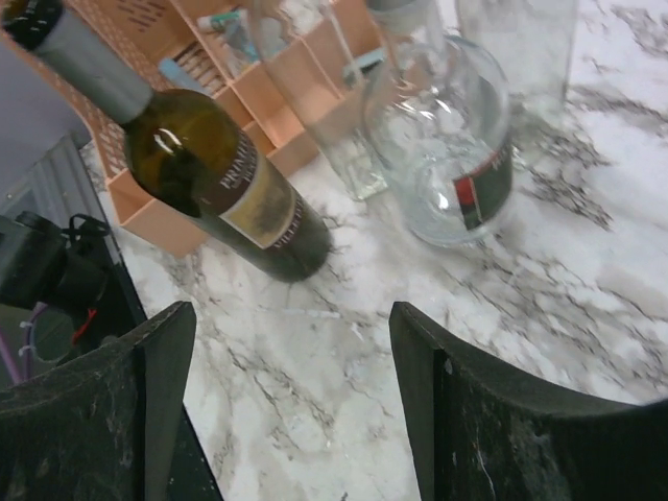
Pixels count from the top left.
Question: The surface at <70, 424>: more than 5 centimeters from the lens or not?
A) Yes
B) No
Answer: A

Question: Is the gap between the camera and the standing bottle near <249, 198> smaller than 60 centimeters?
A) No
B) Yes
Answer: B

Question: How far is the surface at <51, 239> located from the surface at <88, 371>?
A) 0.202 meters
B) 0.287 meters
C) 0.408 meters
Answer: C

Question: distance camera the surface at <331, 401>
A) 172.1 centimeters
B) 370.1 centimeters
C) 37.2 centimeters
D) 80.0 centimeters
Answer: C

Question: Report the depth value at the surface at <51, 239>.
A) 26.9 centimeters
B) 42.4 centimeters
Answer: B

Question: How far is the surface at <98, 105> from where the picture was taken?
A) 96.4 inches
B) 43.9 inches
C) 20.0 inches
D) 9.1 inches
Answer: D

